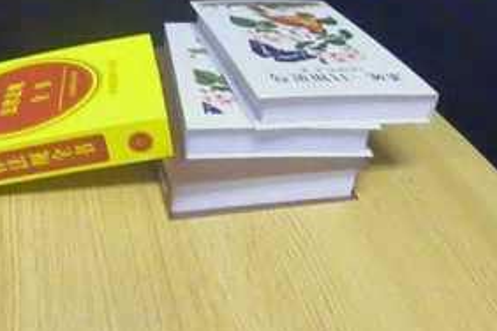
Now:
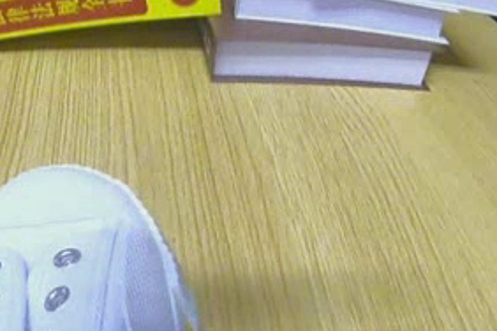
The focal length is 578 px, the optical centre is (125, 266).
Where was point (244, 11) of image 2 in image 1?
[193, 151]
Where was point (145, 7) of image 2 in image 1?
[107, 156]
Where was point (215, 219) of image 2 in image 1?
out of view
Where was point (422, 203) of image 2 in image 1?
[352, 321]
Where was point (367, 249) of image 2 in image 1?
out of view
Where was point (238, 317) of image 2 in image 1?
out of view
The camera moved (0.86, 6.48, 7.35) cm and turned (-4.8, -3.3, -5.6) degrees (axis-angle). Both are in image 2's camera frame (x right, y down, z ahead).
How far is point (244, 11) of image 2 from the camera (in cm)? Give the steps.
In image 1: (193, 151)
Lens distortion: too large to triangulate
Depth by eye ≈ 32.9 cm
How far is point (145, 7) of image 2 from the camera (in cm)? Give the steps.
In image 1: (107, 156)
Lens distortion: too large to triangulate
Depth by eye ≈ 35.2 cm
